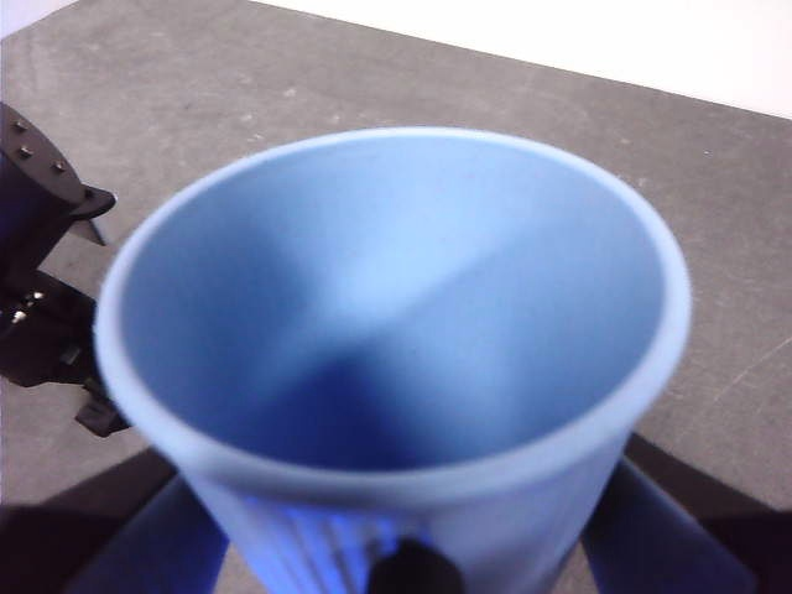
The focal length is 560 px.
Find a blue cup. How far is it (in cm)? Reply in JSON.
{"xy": [384, 337], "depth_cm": 12.7}
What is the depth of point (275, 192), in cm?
10.4
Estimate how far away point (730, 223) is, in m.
0.541
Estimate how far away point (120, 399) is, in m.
0.060
